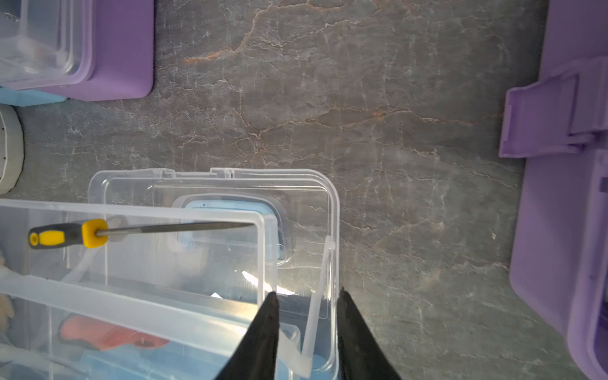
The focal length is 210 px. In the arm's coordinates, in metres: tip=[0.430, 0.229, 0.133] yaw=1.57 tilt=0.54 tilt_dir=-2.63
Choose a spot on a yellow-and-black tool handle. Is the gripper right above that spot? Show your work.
Yellow-and-black tool handle: pixel (62, 235)
Where the gripper would land: (339, 241)
Error right in the image ≈ -0.152 m
Error up in the image ≈ 0.021 m
Image right, in the arm's axes = (cos(yaw), sin(yaw)) = (cos(1.57), sin(1.57)) = (0.001, 1.000)
Image up, in the arm's axes = (-sin(yaw), cos(yaw)) = (-1.000, 0.001)
Move = error right * image right + error up * image up = -0.152 * (0.001, 1.000) + 0.021 * (-1.000, 0.001) = (-0.021, -0.152) m
New position = tip + move = (0.430, 0.229) + (-0.021, -0.152) = (0.409, 0.077) m
Length of the move = sqrt((-0.021)^2 + (-0.152)^2) = 0.153 m
Lined up (within 0.02 m)? 0.153 >= 0.02, so no
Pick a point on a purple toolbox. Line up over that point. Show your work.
Purple toolbox: pixel (556, 111)
Where the gripper would land: (339, 241)
Error right in the image ≈ 0.159 m
Error up in the image ≈ 0.102 m
Image right, in the arm's axes = (cos(yaw), sin(yaw)) = (cos(1.57), sin(1.57)) = (0.001, 1.000)
Image up, in the arm's axes = (-sin(yaw), cos(yaw)) = (-1.000, 0.001)
Move = error right * image right + error up * image up = 0.159 * (0.001, 1.000) + 0.102 * (-1.000, 0.001) = (-0.102, 0.159) m
New position = tip + move = (0.430, 0.229) + (-0.102, 0.159) = (0.328, 0.388) m
Length of the move = sqrt((-0.102)^2 + 0.159^2) = 0.189 m
Lined up already (within 0.02 m)? 0.189 >= 0.02, so no
